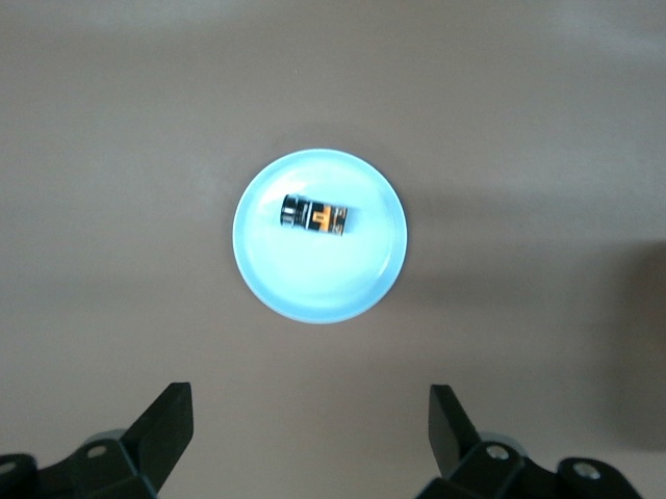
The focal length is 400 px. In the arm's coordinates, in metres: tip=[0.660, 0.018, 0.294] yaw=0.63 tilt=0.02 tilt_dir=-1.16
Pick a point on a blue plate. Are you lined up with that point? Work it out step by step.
Blue plate: at (317, 278)
Spot straight below the gripper: (328, 281)
Error right in the picture: about -0.011 m
Error up in the picture: about 0.005 m
Picture right, in the arm's axes = (cos(yaw), sin(yaw)) = (cos(0.63), sin(0.63)) = (0.808, 0.589)
Picture up, in the arm's axes = (-sin(yaw), cos(yaw)) = (-0.589, 0.808)
Move = error right * picture right + error up * picture up = -0.011 * (0.808, 0.589) + 0.005 * (-0.589, 0.808) = (-0.012, -0.002) m
Target = tip + move = (0.660, 0.018) + (-0.012, -0.002) = (0.648, 0.016) m
Length of the move = sqrt((-0.012)^2 + (-0.002)^2) = 0.012 m
Lined up (within 0.02 m)? 0.012 < 0.02, so yes
